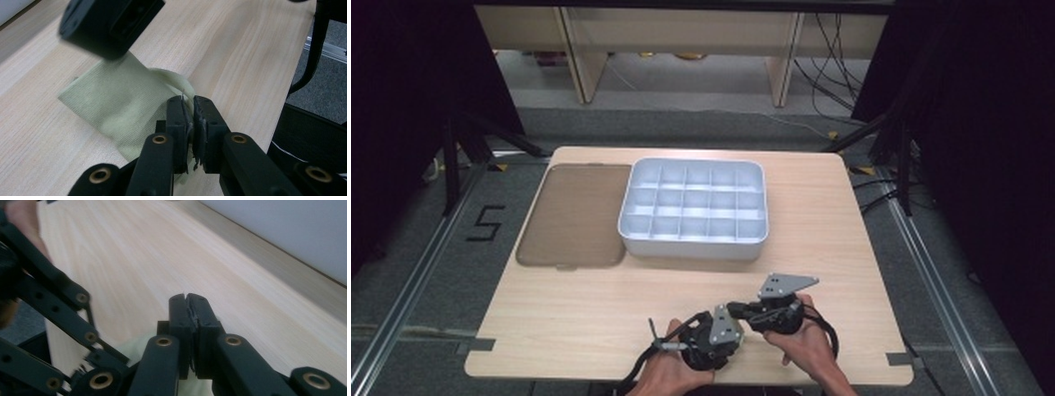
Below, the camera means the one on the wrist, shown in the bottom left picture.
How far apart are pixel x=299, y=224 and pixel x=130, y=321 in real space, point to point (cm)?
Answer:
17 cm
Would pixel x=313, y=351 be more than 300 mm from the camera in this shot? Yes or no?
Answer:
no
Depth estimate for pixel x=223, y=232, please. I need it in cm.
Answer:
24 cm
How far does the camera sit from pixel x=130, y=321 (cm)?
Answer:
18 cm
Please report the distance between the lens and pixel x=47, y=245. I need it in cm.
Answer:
29 cm
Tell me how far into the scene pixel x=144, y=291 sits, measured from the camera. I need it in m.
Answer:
0.20 m
